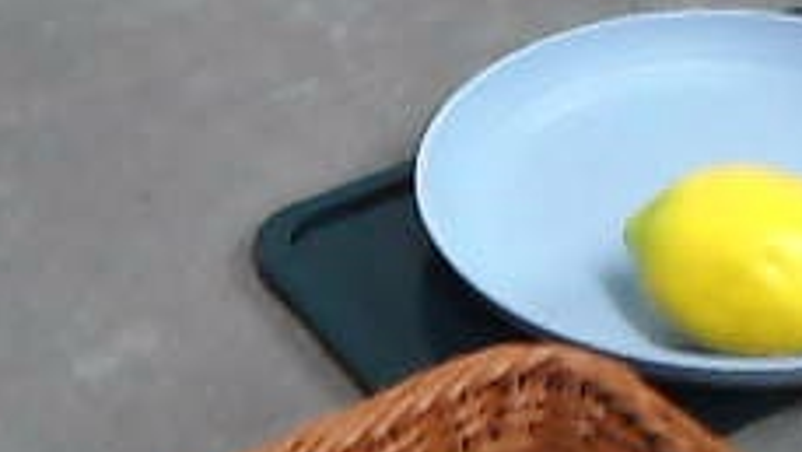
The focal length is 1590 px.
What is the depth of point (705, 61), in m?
0.607
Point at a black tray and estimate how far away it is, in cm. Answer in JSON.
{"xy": [344, 254], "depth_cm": 55.3}
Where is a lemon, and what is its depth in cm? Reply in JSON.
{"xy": [758, 257], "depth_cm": 45.0}
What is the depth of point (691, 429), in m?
0.393
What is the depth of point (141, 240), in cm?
57.0
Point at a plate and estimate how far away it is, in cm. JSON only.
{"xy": [534, 169], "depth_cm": 56.9}
